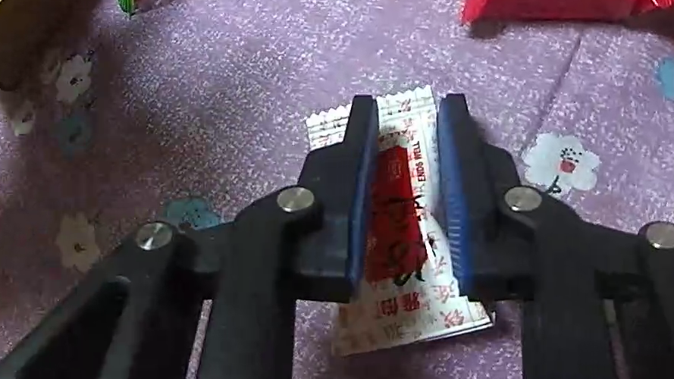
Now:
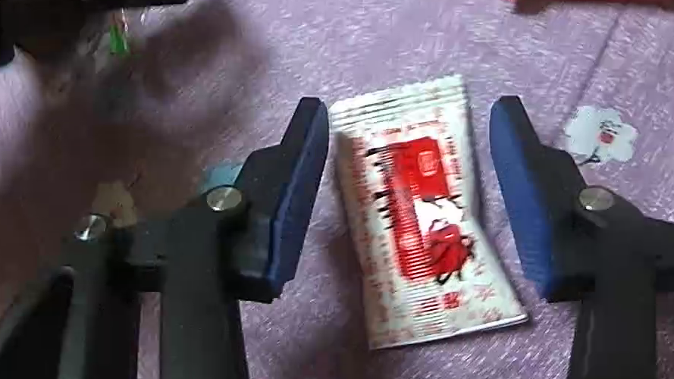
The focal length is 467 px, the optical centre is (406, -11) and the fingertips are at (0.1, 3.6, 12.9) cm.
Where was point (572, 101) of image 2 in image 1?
[531, 128]
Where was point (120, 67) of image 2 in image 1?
[81, 96]
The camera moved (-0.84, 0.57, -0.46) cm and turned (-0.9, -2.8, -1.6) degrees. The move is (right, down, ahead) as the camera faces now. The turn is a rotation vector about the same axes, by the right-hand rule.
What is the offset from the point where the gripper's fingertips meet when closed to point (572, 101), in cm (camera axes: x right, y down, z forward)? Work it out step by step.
In image 1: (531, 128)
Lens distortion: small
Without the rotation = (531, 128) rotated by (0.9, 2.8, 1.6) degrees = (551, 126)
Parallax in y = 126 - 101 = 25 px
Pixels from centre = 126 - (-11) = 137 px
Depth = (focal length · move down - pixels from centre · move ahead) / parallax = (467 · 0.57 - 137 · (-0.46)) / 25 = (266.19 - (-63.02)) / 25 = 329.21 / 25 = 13.2 cm
Right of the camera ≈ 5.0 cm
Down from the camera ≈ 3.4 cm
From the fingertips = (right, down, depth) - fingertips = (5.0, 3.4, 13.2) - (0.1, 3.6, 12.9) = (4.9, -0.2, 0.3) cm
Is that point where the fingertips would close? maybe
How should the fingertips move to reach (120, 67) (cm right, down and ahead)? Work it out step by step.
In image 1: (81, 96)
Lens distortion: too large to triangulate
Depth ≈ 16.7 cm
Right of the camera ≈ -11.9 cm
Down from the camera ≈ 3.2 cm
From the fingertips = (right, down, depth) - fingertips = (-11.9, 3.2, 16.7) - (0.1, 3.6, 12.9) = (-12.0, -0.4, 3.8) cm
Is that point where the fingertips would close? no
